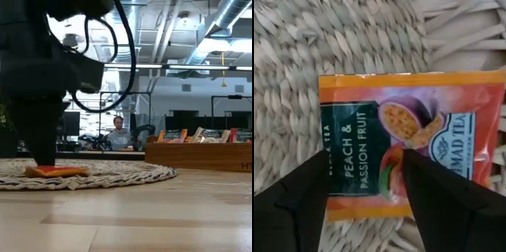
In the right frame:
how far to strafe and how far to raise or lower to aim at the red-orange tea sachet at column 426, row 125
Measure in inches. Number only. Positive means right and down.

[+0.9, -0.8]

